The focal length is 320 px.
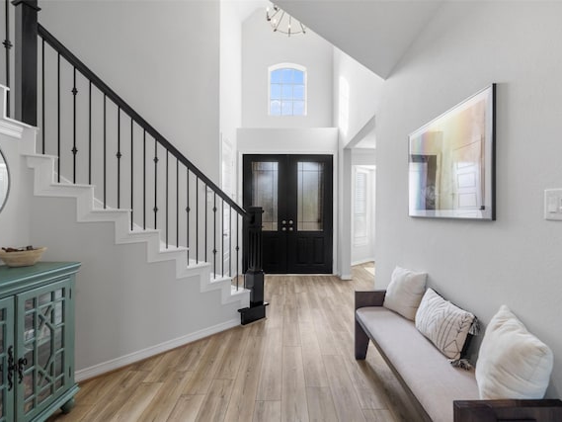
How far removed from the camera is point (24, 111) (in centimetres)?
230

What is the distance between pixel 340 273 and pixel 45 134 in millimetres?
4803

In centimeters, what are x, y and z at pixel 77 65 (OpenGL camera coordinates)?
(-159, 113, -255)

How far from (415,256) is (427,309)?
25.3 inches

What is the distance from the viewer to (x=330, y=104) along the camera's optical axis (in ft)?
23.3

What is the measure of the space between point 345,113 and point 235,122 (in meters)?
2.06

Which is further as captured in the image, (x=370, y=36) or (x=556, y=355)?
(x=370, y=36)

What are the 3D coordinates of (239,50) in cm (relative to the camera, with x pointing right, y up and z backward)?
(-87, 334, -677)

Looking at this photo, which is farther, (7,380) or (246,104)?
(246,104)

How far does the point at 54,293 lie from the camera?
1.96 metres

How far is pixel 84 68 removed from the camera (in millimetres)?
2572

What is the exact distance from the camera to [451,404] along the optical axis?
1.39 meters

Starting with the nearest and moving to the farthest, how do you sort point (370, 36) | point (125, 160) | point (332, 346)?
point (370, 36) < point (332, 346) < point (125, 160)

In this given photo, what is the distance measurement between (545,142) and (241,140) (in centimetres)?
531

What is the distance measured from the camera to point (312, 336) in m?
3.24

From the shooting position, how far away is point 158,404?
6.99 feet

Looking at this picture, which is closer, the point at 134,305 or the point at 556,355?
the point at 556,355

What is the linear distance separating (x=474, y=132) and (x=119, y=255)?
104 inches

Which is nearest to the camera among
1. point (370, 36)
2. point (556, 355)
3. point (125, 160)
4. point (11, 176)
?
point (556, 355)

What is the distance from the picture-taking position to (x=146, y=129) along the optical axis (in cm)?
293

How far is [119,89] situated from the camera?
380 centimetres

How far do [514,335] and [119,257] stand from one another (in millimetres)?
2630

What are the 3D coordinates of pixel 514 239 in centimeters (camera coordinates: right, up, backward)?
(109, -13, -149)
